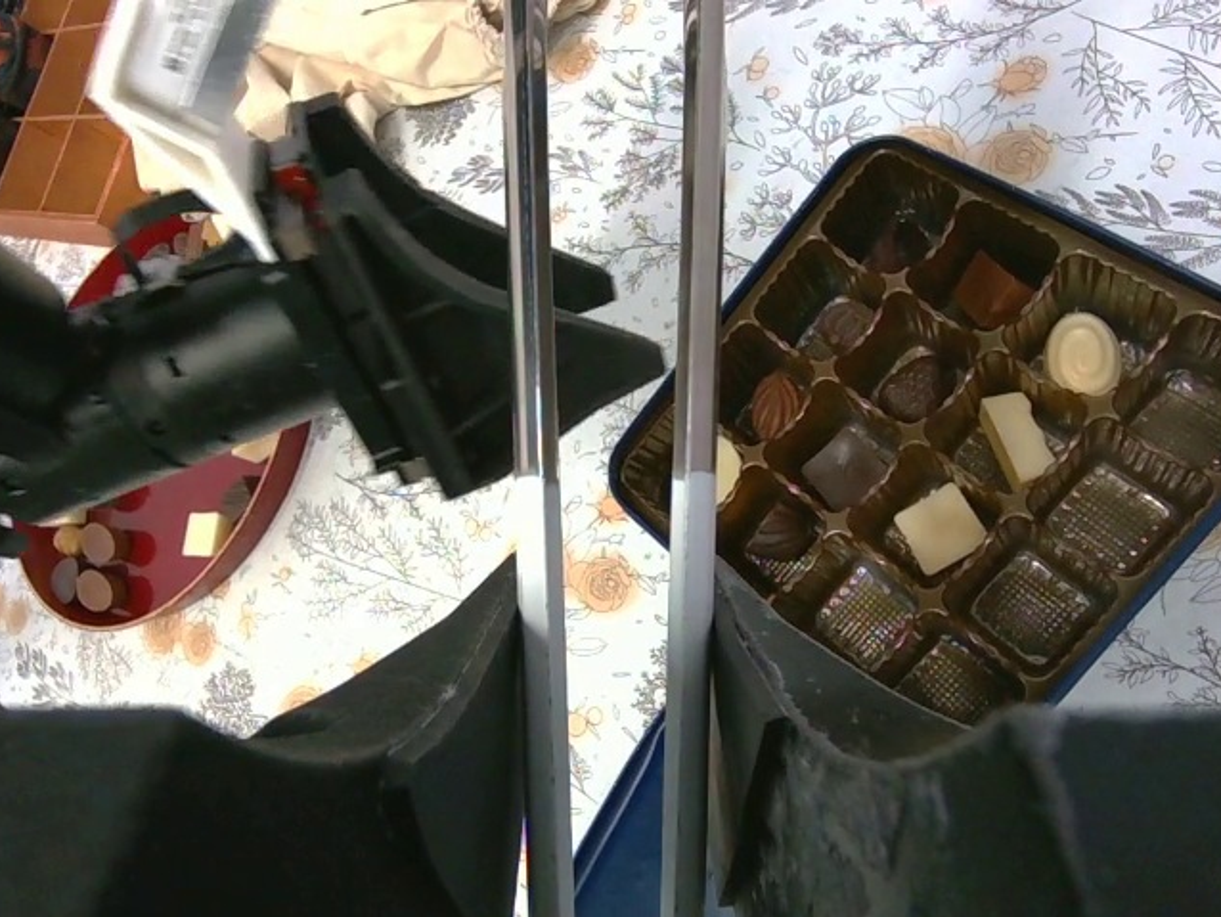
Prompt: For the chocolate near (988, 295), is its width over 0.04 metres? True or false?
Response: false

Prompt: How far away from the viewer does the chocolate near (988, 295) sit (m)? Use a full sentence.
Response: The camera's distance to the chocolate near (988, 295) comes out to 0.314 metres.

